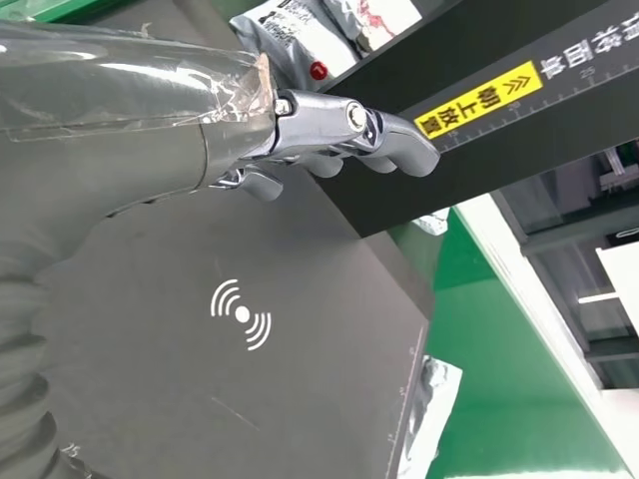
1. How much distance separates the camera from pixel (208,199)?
Approximately 305 mm.
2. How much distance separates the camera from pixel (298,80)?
Approximately 437 mm.
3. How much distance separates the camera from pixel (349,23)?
Approximately 457 mm.
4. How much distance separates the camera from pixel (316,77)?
Approximately 436 mm.
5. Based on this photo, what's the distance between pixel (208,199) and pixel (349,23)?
Somewhere around 275 mm.
